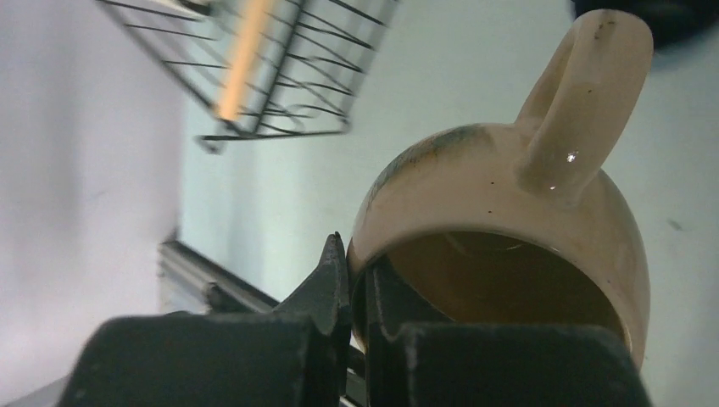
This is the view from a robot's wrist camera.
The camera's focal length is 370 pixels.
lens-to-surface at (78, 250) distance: 68 centimetres
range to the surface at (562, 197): 9 centimetres
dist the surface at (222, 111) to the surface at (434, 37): 23 centimetres
